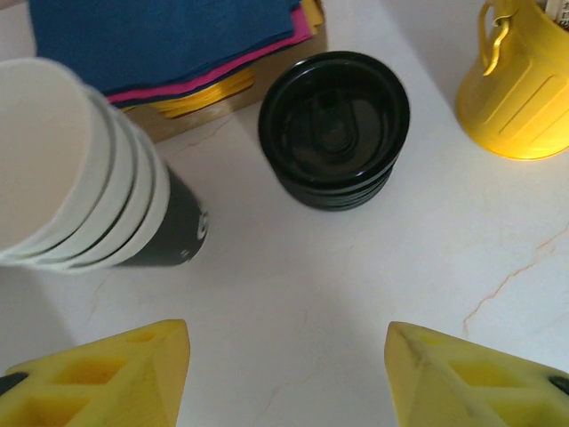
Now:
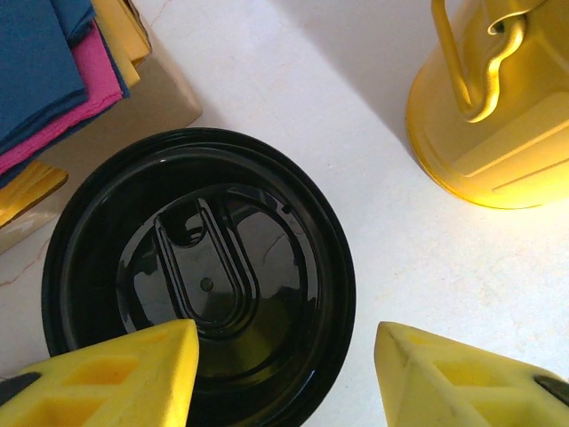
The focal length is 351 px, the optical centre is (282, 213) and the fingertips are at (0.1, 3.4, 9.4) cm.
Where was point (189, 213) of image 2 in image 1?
[332, 97]
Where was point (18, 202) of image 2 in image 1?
[225, 91]
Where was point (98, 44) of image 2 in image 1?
[300, 13]
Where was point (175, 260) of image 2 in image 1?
[319, 119]
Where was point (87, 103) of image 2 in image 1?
[293, 37]
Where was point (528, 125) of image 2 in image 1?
[511, 77]
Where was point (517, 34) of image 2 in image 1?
[506, 27]
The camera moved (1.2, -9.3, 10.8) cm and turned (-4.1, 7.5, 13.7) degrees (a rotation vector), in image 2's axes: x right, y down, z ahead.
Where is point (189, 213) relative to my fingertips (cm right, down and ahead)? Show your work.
Match in image 1: (332, 97)
Lens distortion: small
Without the rotation = (332, 97) rotated by (4.1, -7.5, -13.7) degrees = (254, 66)
Parallax in y = 66 − 213 = -147 px
Pixels from centre = 66 − 213 = -147 px
Depth = (focal length × move down − pixels from centre × move ahead) / parallax = (351 × (-9.3) − (-147) × 10.8) / (-147) = (-3264.3 − (-1587.6)) / (-147) = -1676.7 / (-147) = 11.4 cm
Right of the camera = (x − centre x) × depth / focal length = (189 − 282) × 11.4 / 351 = -3.0 cm
Down from the camera = (y − centre y) × depth / focal length = (213 − 213) × 11.4 / 351 = 0.0 cm
Offset = (right, down, depth) − fingertips = (-3.0, 0.0, 11.4) − (0.1, 3.4, 9.4) = (-3.1, -3.4, 2.0) cm
Between the fingers? no
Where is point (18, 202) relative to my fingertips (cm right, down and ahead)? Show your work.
Match in image 1: (225, 91)
Lens distortion: small
Without the rotation = (225, 91) rotated by (4.1, -7.5, -13.7) degrees = (142, 81)
Parallax in x = 142 − 18 = 124 px
Pixels from centre = 142 − 282 = -140 px
Depth = (focal length × move right − pixels from centre × move ahead) / parallax = (351 × 1.2 − (-140) × 10.8) / 124 = (421.2 − (-1512)) / 124 = 1933.2 / 124 = 15.6 cm
Right of the camera ≈ -11.9 cm
Down from the camera ≈ -0.5 cm
Offset = (right, down, depth) − fingertips = (-11.9, -0.5, 15.6) − (0.1, 3.4, 9.4) = (-12.0, -3.9, 6.2) cm
Between the fingers? no
